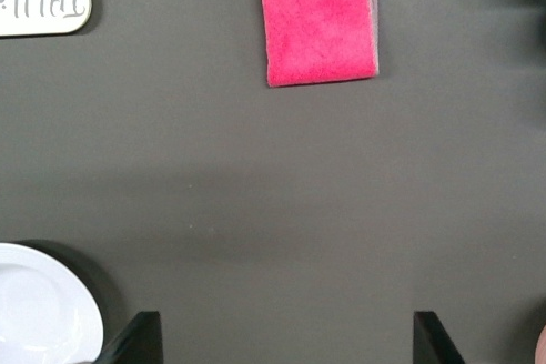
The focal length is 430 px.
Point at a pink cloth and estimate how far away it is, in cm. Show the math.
Position in the image: (320, 7)
Edge pixels: (266, 26), (376, 18)
Apparent size = sqrt((376 - 266)^2 + (26 - 18)^2) = 110 px
Actual size: about 11.8 cm
Distance from the camera = focal length * actual size / apparent size = 430 * 11.8 / 110 = 46.1 cm
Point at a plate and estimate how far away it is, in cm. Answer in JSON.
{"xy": [23, 316], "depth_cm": 56.4}
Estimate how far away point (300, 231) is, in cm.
53.1
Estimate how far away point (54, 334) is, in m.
0.56
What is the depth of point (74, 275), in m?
0.52
